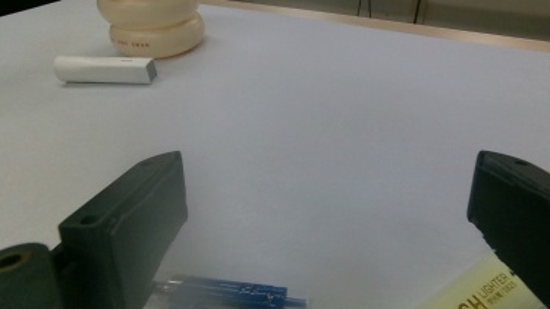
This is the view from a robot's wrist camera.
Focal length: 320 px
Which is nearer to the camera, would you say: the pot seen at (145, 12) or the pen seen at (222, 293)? The pen.
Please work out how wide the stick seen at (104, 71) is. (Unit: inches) 0.9 in.
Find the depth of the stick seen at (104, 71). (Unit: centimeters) 29.0 cm.
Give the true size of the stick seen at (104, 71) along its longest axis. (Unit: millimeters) 91 mm.
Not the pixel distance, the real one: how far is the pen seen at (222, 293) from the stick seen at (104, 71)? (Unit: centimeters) 24.9 cm.
